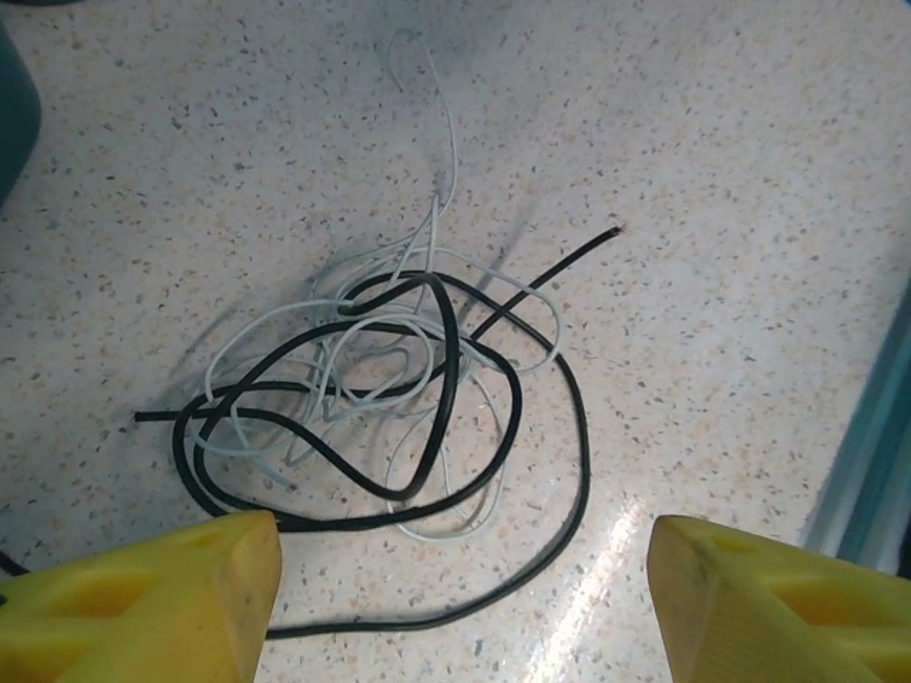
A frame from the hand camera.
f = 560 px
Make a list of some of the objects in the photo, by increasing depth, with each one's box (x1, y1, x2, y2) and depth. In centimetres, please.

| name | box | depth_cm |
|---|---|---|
| black cable | [135, 228, 621, 639] | 19.4 |
| thin white wire | [189, 28, 564, 544] | 21.2 |
| teal plastic object | [804, 285, 911, 578] | 25.0 |

